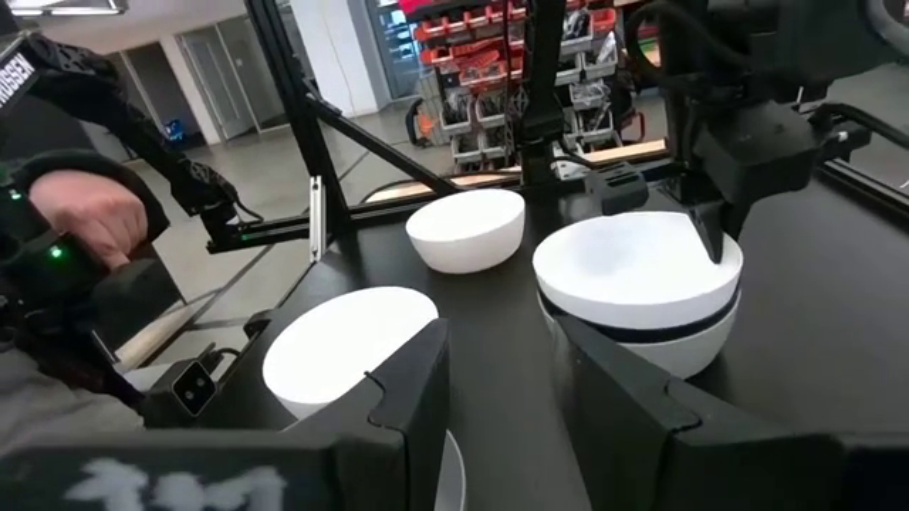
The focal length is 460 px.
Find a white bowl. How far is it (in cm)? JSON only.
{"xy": [459, 220], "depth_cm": 65.6}
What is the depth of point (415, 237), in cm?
57.5
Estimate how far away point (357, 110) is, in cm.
530.4
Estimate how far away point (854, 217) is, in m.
0.49
